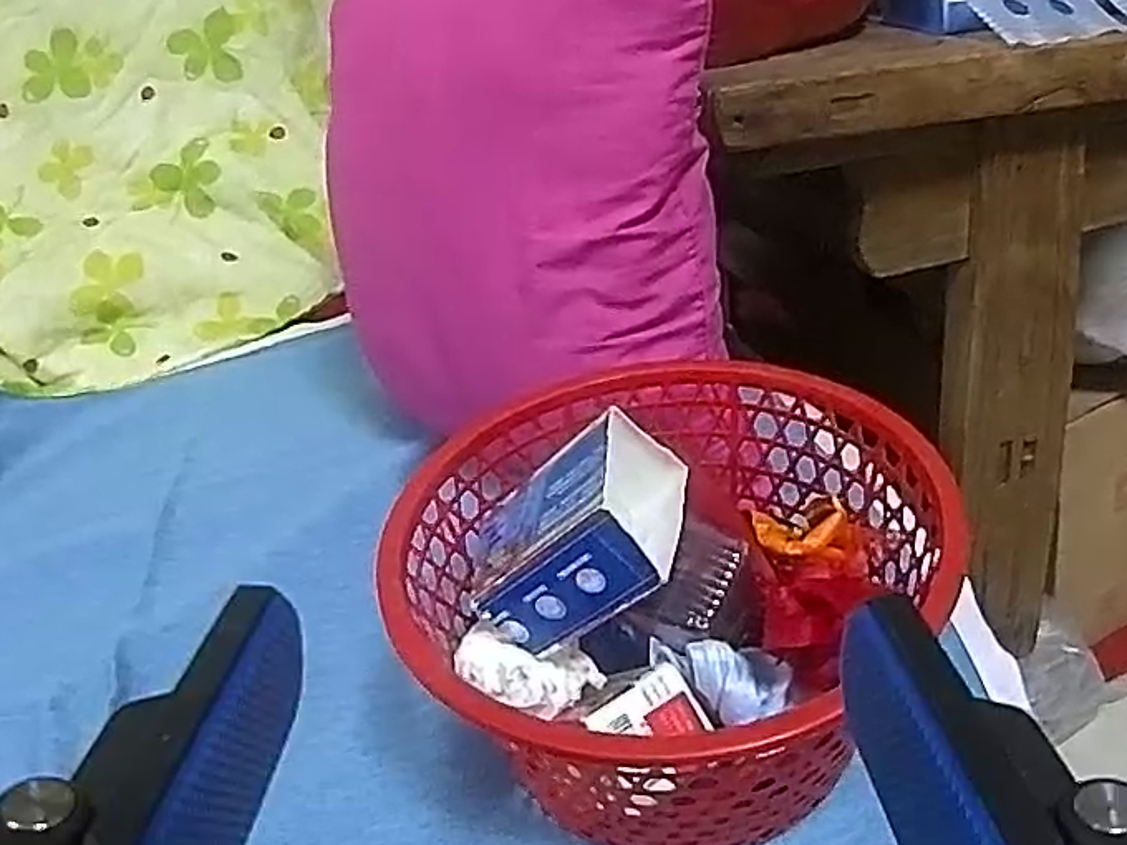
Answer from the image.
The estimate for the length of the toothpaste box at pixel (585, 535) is 4 inches.
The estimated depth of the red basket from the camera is 20 inches.
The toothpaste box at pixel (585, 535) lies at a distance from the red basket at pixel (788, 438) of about 6 inches.
